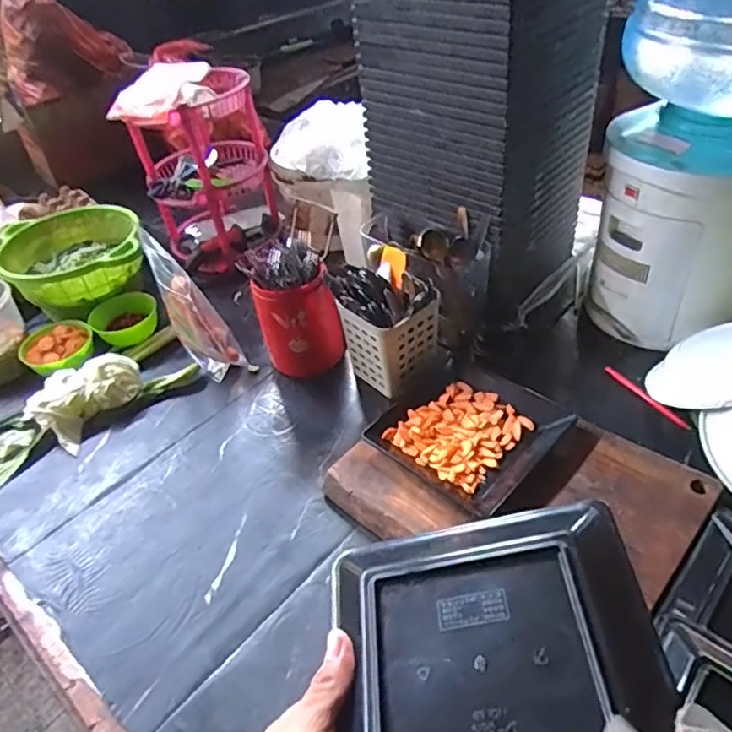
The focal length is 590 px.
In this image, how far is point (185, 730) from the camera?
566mm

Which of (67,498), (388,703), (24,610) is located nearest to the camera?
(388,703)

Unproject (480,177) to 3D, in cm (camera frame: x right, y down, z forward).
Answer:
(15.6, -25.7, 80.6)

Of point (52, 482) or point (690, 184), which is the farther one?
point (52, 482)

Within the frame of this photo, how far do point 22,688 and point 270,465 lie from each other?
115.2cm

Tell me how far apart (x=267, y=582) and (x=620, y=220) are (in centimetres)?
65.1

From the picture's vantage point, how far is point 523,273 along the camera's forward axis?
0.928 meters

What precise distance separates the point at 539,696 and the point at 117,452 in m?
0.677

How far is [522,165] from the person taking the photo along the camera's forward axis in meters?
0.803

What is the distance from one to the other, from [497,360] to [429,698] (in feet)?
1.936

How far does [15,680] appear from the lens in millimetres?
1439

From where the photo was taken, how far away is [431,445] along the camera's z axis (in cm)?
73.3

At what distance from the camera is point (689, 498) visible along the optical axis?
2.151 ft

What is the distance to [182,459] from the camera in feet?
2.670

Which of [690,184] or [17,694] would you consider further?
[17,694]

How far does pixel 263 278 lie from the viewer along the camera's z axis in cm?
85.4

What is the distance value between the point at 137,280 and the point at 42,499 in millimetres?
437

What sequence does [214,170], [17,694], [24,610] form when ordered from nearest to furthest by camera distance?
[24,610] < [214,170] < [17,694]

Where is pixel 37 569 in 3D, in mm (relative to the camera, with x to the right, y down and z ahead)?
(-390, 242, 706)

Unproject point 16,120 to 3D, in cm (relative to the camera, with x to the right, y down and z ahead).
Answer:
(-85.8, -60.4, 146.0)

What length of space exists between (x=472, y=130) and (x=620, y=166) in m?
0.197

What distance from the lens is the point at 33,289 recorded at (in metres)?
0.983

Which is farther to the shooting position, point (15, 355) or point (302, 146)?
point (302, 146)
